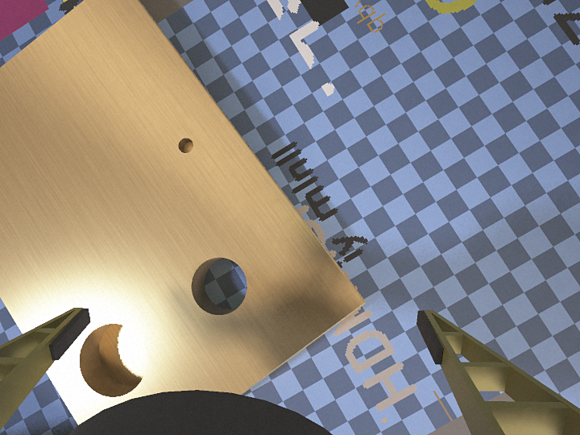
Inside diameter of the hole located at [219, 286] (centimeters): 2.2 cm
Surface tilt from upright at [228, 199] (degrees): 90 deg
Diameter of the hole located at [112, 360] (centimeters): 2.8 cm
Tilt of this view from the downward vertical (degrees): 8 deg
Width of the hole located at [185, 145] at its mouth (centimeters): 0.6 cm
